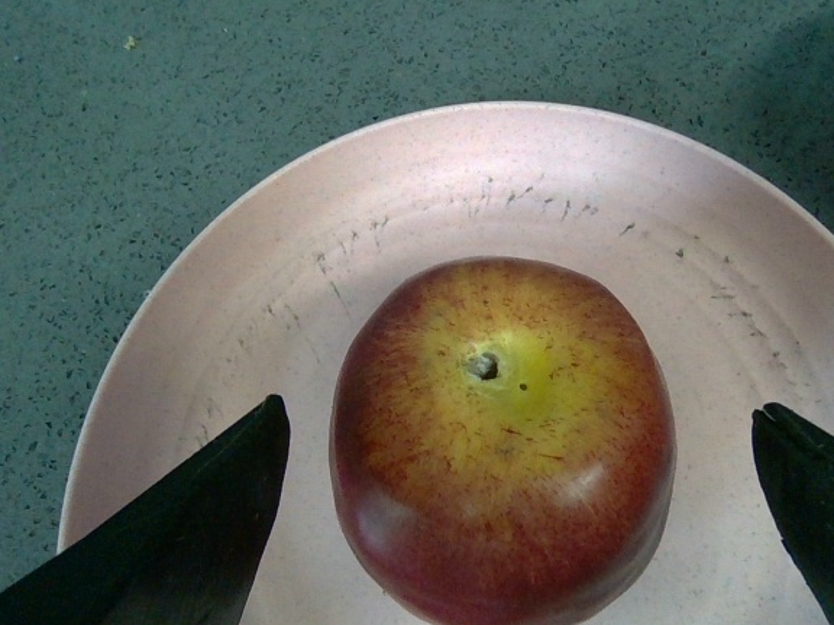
Question: What's the depth to the apple at [503, 441]?
Answer: 9.7cm

Question: Need to know: does aligning with the plate at [757, 311] require a leftward move of the jaws? (Y/N)
Answer: N

Question: What lateral correction lines the TCP up with the apple at [503, 441]?
Answer: left: 0.2cm

Question: If the hand keeps moving straight where it points, how far until the fingertips are level with the plate at [757, 311]?
Answer: 7.1cm

